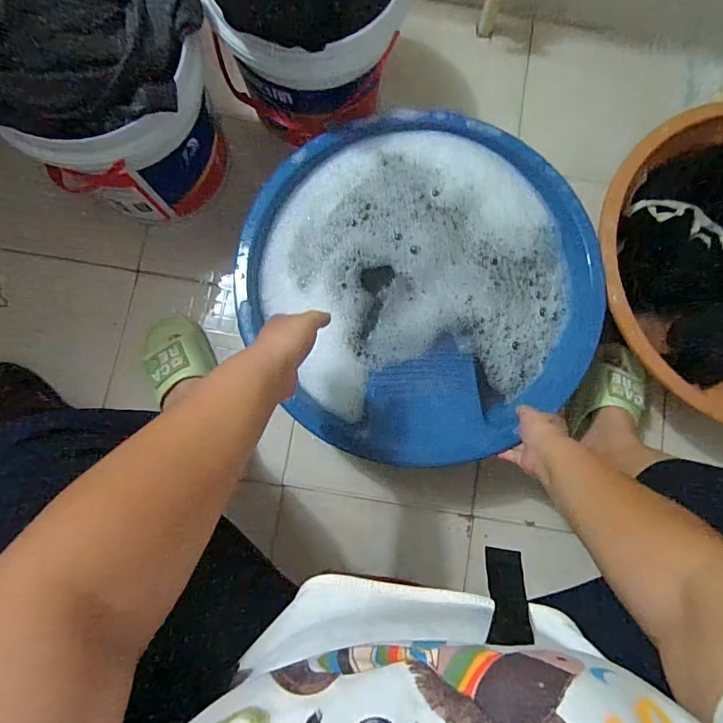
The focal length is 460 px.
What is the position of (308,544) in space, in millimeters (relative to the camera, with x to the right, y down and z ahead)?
(-80, 281, 712)

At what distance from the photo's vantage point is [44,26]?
48.7 cm

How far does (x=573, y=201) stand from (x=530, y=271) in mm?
112

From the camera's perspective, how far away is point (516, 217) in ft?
2.173

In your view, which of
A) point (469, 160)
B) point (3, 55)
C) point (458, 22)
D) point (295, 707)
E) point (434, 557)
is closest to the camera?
point (295, 707)

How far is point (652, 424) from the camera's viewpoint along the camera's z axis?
75.4 centimetres

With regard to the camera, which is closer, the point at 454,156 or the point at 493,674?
the point at 493,674

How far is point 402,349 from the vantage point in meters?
0.647

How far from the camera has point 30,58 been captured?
489mm

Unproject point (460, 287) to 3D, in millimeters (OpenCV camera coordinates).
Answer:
(143, -107, 655)

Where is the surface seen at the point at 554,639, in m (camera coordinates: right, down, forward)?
(0.136, 0.194, 0.322)

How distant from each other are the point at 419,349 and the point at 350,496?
269mm

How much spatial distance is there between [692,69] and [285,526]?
1124mm

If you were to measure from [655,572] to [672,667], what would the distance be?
0.177 ft

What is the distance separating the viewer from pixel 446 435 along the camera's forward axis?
0.622 meters

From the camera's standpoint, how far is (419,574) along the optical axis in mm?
714

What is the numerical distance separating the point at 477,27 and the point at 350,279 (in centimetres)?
58.9

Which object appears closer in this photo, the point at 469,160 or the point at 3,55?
the point at 3,55

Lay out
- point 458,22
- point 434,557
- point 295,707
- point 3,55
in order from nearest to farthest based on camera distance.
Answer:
1. point 295,707
2. point 3,55
3. point 434,557
4. point 458,22

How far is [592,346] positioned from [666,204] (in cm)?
27.2

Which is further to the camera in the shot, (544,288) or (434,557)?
(434,557)

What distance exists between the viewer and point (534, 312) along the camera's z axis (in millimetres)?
653

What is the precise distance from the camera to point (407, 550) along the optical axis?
0.725 meters
